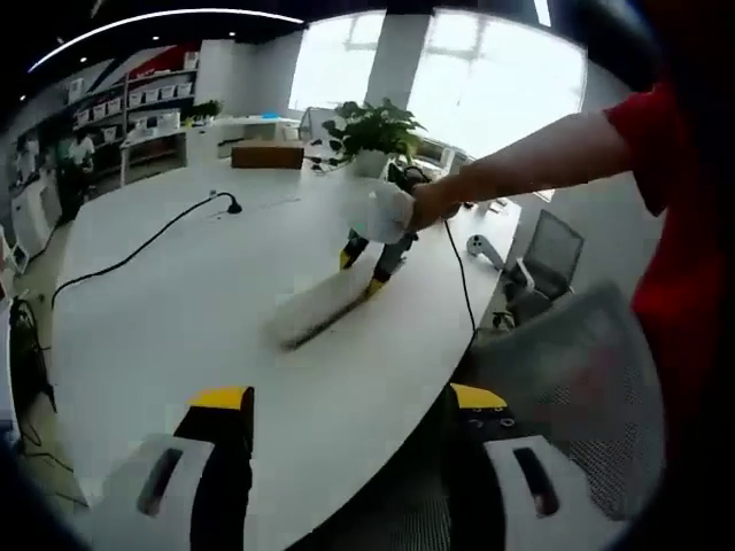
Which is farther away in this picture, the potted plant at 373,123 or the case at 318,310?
potted plant
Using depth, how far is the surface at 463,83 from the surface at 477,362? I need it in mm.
2792
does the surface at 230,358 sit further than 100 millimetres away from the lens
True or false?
true
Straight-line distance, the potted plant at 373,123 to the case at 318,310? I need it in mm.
853
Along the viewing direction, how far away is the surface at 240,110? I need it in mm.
4200
